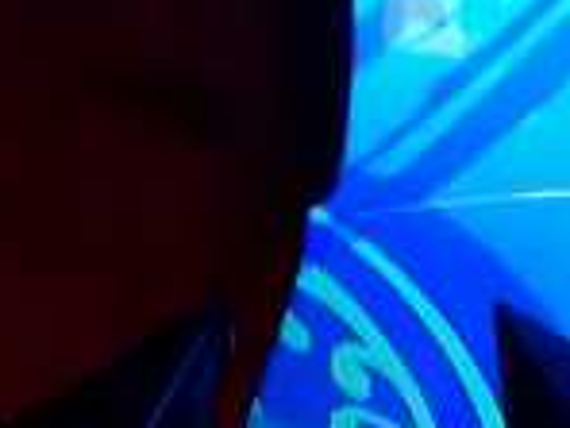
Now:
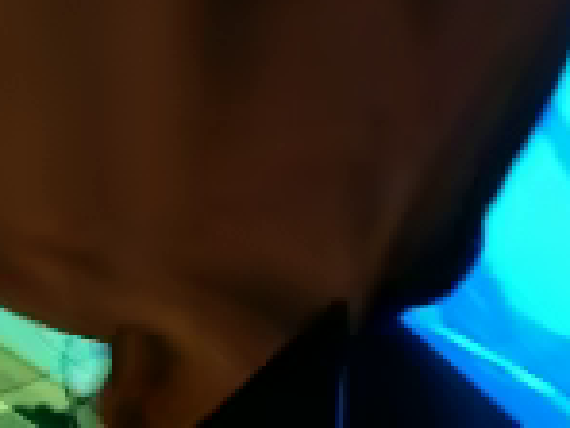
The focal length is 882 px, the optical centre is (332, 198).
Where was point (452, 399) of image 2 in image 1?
on the gripper
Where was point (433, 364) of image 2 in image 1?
on the gripper
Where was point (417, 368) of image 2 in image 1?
on the gripper
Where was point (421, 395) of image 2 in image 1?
on the gripper
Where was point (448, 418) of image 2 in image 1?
on the gripper
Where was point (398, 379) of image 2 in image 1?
on the gripper
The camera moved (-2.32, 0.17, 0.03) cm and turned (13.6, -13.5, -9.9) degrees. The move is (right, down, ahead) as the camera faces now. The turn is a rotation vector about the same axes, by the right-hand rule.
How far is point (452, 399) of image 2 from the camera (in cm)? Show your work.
Match in image 1: it moves with the camera, so can't triangulate
Depth ≈ 12.2 cm
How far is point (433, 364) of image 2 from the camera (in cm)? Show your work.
Match in image 1: it moves with the camera, so can't triangulate
Depth ≈ 13.2 cm
